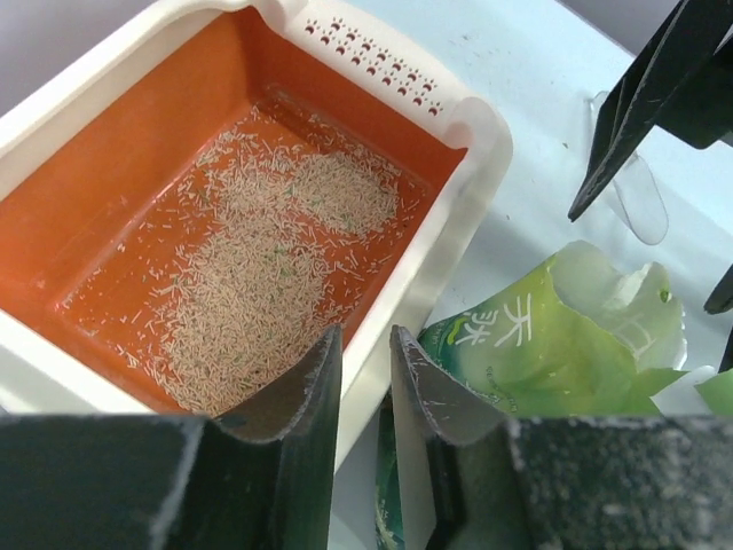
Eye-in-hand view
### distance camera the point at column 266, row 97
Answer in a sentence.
From the viewpoint of this photo, the point at column 266, row 97 is 18.5 in away.

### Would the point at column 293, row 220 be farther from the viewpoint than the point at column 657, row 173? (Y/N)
N

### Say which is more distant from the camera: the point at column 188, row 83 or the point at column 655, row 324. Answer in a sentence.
Between the point at column 655, row 324 and the point at column 188, row 83, the one that lies farther from the camera is the point at column 188, row 83.

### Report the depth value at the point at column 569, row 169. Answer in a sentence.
Looking through the camera, the point at column 569, row 169 is about 21.5 in away.

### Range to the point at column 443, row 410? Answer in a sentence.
Looking through the camera, the point at column 443, row 410 is about 3.3 in away.

